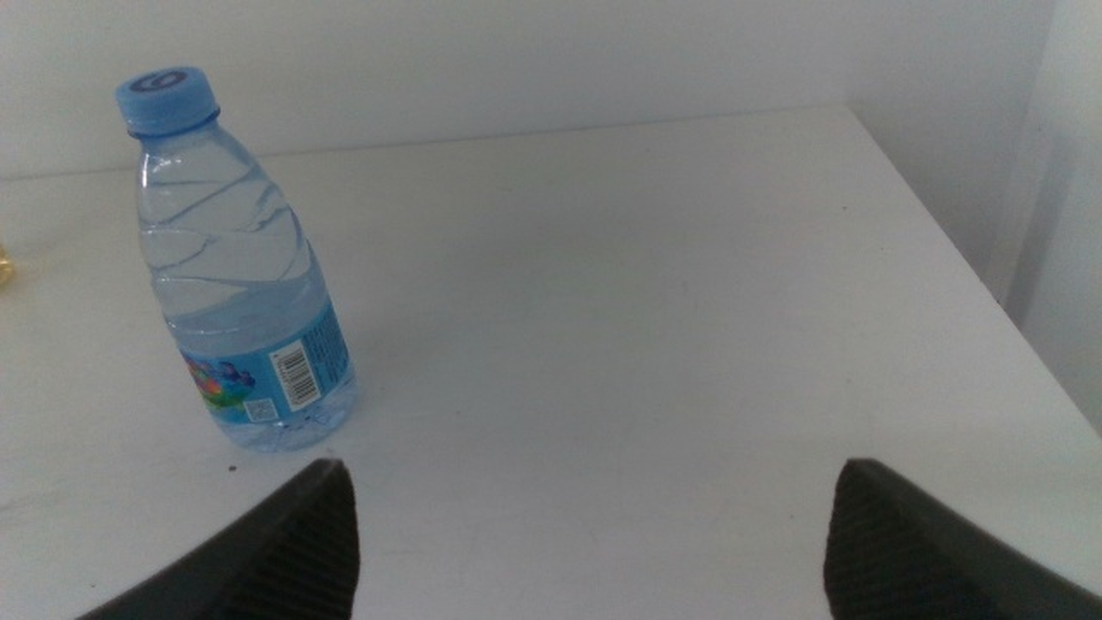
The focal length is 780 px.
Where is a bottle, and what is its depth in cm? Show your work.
Position in the image: (238, 283)
Endpoints: (154, 73), (303, 444)
Apparent size = sqrt((303 - 154)**2 + (444 - 73)**2) = 400 px
Physical size ~ 16.4 cm
Distance = focal length * physical size / apparent size = 780 * 16.4 / 400 = 32.0 cm
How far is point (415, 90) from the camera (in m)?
0.61
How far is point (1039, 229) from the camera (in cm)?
61.8
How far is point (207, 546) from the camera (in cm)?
8.9
